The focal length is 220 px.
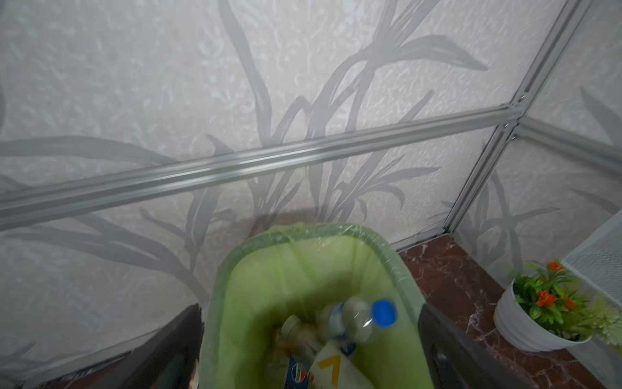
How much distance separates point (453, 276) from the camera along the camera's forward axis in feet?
2.06

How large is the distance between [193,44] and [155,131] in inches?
4.68

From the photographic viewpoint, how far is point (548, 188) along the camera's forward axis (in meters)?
0.52

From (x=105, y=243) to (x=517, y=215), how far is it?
3.066ft

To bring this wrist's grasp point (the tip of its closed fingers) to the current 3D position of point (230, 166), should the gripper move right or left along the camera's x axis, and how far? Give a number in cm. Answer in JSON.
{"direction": "left", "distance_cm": 12.3}

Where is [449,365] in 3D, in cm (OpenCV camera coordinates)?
(5.0, 5.7, 7.8)

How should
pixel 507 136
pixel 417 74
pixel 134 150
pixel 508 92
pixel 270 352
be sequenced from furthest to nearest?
pixel 507 136, pixel 508 92, pixel 270 352, pixel 417 74, pixel 134 150

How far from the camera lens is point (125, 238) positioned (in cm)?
37.1

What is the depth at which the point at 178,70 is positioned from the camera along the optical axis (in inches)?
10.63

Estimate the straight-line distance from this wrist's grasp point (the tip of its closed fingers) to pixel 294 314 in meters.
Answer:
0.39

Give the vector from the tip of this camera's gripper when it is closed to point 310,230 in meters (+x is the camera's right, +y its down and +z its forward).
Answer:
(0.002, 0.005, 0.254)

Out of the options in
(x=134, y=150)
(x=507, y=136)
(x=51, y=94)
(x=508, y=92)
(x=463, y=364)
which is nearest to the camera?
(x=463, y=364)

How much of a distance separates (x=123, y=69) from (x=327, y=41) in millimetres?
258

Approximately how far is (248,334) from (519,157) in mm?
732

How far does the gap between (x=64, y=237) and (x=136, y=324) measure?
0.28 metres

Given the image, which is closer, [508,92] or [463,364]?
[463,364]

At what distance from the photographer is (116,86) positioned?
0.26 meters

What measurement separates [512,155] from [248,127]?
0.67 m

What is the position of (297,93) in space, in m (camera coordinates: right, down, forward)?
(-0.019, -0.146, 0.341)

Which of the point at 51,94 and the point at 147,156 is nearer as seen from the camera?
the point at 51,94

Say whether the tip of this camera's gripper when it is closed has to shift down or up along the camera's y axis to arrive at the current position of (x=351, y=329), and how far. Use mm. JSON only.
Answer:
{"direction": "down", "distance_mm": 144}

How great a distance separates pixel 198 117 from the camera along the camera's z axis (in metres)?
0.31

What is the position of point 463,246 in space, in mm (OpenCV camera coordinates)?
(537, 175, 765)

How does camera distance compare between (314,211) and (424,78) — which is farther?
(314,211)

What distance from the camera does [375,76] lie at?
0.37 m

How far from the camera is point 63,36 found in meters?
0.22

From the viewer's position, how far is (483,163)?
625 millimetres
